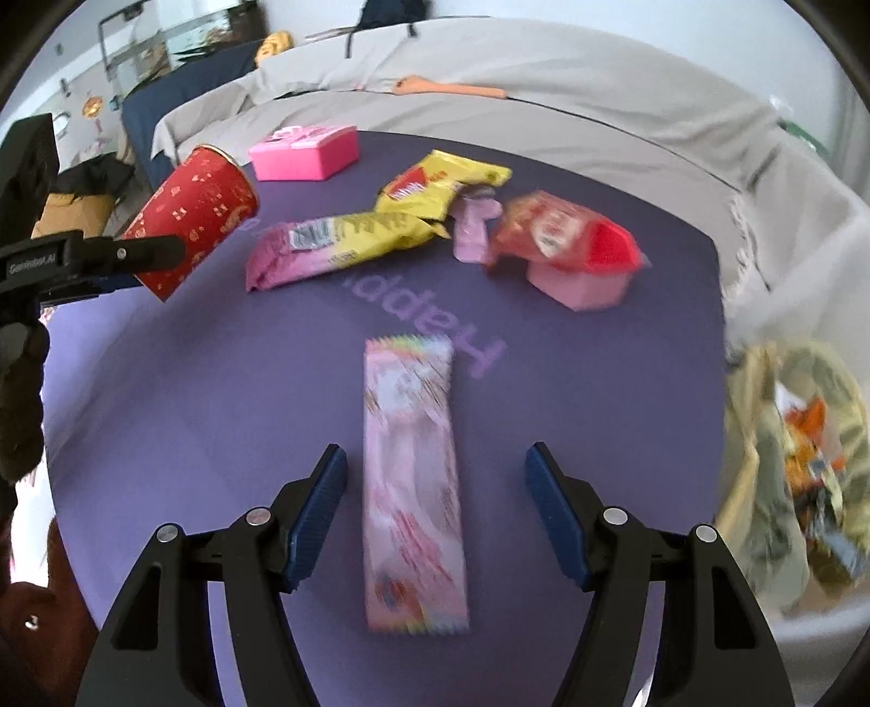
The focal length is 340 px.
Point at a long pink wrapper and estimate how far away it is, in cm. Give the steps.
Position in the image: (414, 479)
Opposite edges: (362, 488), (458, 482)
Size in the image = sqrt((458 - 362)^2 + (488 - 482)^2) = 96 px
True size ≈ 3.5 cm
Depth = focal length * true size / size in the image = 340 * 3.5 / 96 = 12.4 cm
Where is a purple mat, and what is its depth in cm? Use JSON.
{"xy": [163, 381], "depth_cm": 14.8}
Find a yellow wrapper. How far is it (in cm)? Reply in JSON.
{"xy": [435, 185], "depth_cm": 22.5}
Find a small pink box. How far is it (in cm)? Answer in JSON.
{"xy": [577, 283], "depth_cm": 16.1}
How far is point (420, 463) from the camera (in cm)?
12.0
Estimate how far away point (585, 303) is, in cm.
17.2
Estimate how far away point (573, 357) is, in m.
0.16
